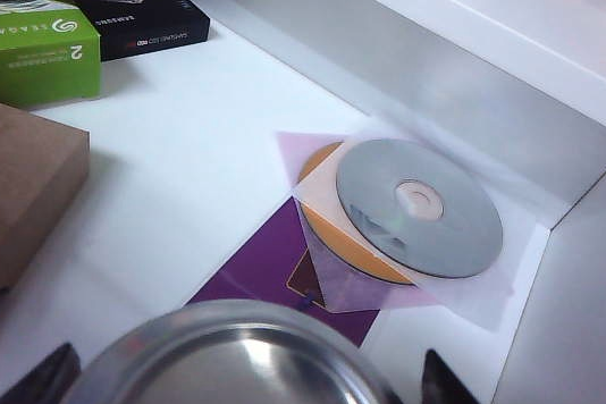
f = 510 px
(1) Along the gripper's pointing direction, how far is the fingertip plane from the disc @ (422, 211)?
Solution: Roughly 21.4 centimeters.
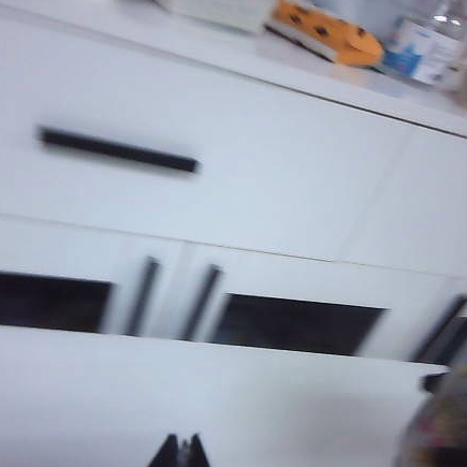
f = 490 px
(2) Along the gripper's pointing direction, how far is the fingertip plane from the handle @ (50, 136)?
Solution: Roughly 36.5 centimeters.
